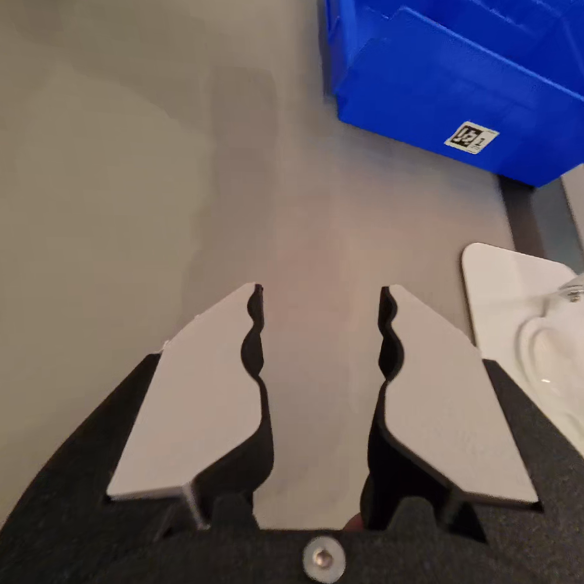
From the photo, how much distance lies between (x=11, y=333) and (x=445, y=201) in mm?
346

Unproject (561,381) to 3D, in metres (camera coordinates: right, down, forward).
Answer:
(0.237, 0.079, 0.283)

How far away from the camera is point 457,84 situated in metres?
0.285

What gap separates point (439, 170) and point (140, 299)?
0.305 metres

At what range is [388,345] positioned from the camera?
99 millimetres

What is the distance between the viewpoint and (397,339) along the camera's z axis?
3.71 inches

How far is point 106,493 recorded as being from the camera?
0.061 metres

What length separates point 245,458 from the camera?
0.067 metres

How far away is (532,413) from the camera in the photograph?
7.0 centimetres

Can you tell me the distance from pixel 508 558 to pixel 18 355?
21.7cm

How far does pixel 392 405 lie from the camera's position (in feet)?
0.243

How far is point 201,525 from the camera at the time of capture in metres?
0.065

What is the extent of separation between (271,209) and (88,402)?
170 millimetres

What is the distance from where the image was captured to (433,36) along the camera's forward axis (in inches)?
9.95

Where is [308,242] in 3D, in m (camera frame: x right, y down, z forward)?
(0.014, -0.036, 0.269)

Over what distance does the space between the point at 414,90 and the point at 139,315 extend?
274mm

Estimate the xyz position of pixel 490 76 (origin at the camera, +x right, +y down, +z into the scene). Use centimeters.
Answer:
(15.7, -16.7, 27.5)

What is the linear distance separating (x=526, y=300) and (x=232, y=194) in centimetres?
28.2
